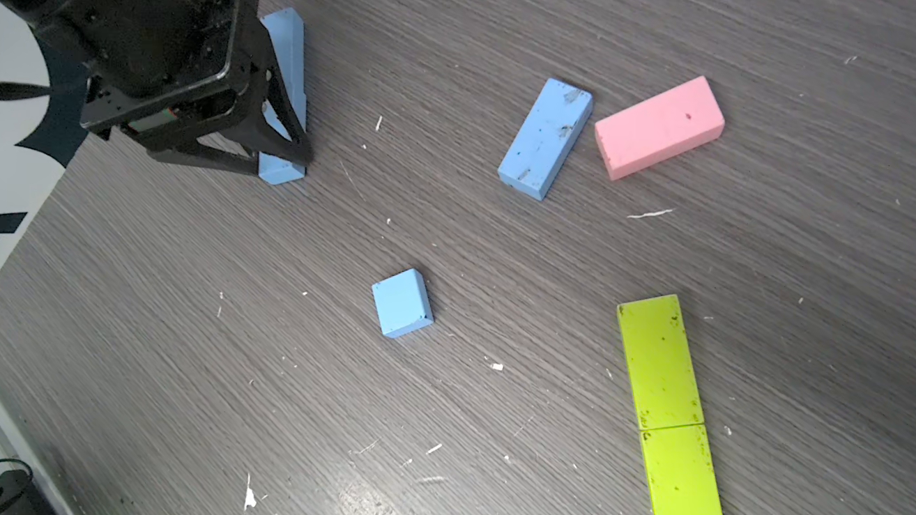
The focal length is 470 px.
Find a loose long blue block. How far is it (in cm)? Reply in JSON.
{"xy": [545, 136], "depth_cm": 26.8}
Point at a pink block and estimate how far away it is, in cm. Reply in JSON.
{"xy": [659, 126], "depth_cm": 25.0}
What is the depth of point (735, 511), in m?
0.224
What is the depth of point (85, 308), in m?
0.377
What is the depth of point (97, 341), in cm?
36.6
